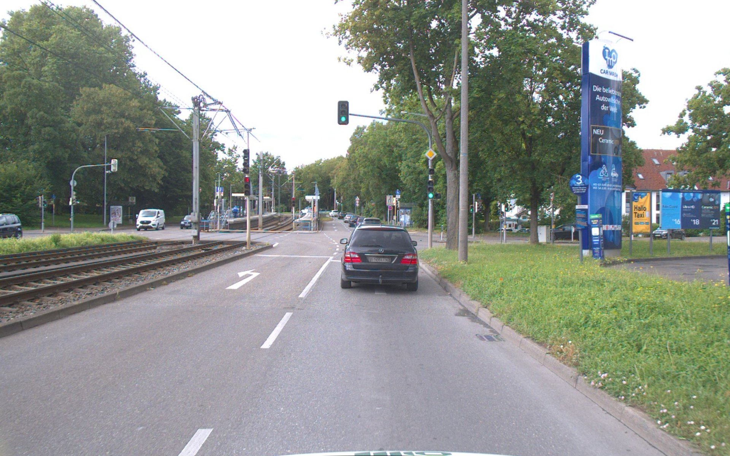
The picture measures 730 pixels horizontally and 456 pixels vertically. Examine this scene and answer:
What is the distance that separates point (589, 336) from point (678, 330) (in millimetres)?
897

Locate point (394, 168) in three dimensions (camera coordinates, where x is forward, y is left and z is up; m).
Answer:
(77.73, -2.95, 6.72)

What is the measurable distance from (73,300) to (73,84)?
7801cm

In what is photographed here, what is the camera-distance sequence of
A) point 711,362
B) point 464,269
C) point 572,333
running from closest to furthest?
point 711,362 → point 572,333 → point 464,269

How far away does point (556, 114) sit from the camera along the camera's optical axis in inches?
1029

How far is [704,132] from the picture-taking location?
3246cm

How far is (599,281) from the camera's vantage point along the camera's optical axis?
10714 mm

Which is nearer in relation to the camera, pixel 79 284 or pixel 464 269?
pixel 79 284

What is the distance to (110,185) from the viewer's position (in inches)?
2832

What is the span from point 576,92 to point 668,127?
40.2 feet

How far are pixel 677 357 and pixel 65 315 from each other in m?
8.17

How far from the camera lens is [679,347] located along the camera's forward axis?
585 cm

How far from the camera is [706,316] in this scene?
6.66 m

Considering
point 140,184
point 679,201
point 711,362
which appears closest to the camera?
point 711,362

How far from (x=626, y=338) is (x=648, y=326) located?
646 mm

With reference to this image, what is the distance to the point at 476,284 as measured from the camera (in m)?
12.9

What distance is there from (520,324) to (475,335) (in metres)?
0.66

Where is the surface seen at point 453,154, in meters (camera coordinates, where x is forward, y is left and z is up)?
(25.52, -3.42, 2.76)

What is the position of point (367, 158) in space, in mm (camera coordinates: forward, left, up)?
(76941, 385, 7837)

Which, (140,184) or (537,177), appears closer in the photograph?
(537,177)

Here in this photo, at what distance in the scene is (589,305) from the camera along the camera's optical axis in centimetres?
815

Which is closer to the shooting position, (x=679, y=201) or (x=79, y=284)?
(x=79, y=284)

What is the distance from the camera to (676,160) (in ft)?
104
